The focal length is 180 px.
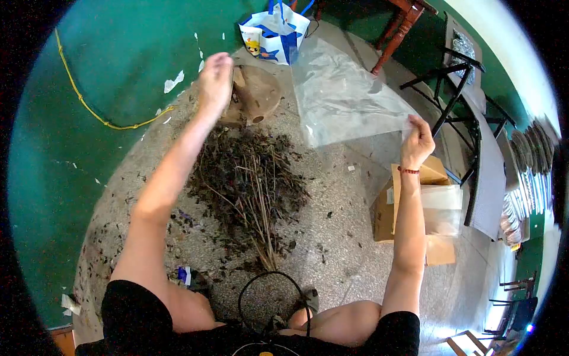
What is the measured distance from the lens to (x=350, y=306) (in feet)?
0.902

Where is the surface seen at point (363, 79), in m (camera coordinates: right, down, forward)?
(0.182, -0.254, 0.361)

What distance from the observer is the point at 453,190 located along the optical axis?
456 millimetres

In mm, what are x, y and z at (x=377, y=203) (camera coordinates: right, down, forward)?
(369, 79, 691)

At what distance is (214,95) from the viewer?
24.5cm

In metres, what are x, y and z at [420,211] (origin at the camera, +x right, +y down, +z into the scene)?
(0.260, 0.052, 0.286)

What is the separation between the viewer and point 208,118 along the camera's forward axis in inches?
10.02

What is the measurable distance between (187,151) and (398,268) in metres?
0.435

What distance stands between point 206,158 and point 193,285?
433mm

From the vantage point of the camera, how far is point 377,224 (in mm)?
675

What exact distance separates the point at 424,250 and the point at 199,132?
1.533ft

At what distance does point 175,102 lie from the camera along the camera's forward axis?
2.283ft

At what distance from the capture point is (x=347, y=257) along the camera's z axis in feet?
2.073

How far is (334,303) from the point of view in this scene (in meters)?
0.566

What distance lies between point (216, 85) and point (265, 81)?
0.612 metres

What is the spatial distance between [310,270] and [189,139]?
1.844ft

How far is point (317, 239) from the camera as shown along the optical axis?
2.098ft
